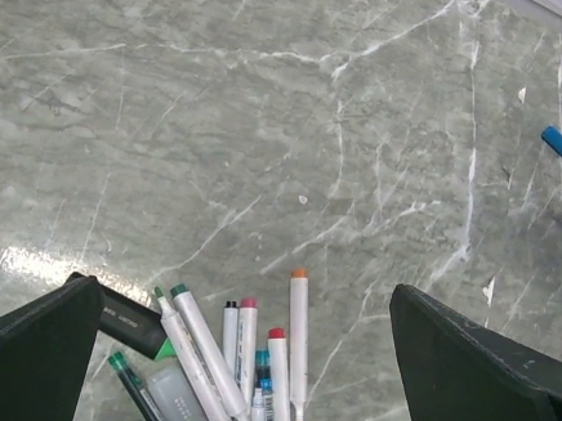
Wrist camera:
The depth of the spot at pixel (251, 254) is 36.6 centimeters.
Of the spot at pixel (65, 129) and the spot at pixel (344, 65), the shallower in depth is the spot at pixel (65, 129).
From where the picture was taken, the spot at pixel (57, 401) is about 11.6 centimeters away.
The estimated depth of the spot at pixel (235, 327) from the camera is 34.2 centimeters.
